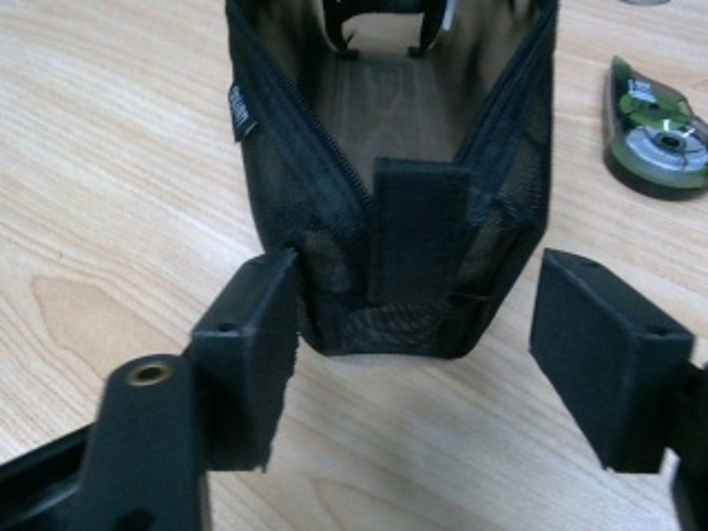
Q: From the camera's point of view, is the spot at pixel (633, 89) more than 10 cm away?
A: Yes
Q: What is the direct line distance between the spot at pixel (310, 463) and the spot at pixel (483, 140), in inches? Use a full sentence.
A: The spot at pixel (310, 463) and the spot at pixel (483, 140) sit about 4 in from each other.
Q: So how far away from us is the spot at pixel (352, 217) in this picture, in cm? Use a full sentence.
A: The spot at pixel (352, 217) is at a depth of 9 cm.
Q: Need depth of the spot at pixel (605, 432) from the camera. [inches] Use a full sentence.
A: Looking through the camera, the spot at pixel (605, 432) is about 3 in away.
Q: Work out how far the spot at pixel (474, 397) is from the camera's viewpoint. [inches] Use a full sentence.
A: The spot at pixel (474, 397) lies at roughly 6 in from the camera.
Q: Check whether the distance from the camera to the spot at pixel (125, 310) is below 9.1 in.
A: Yes
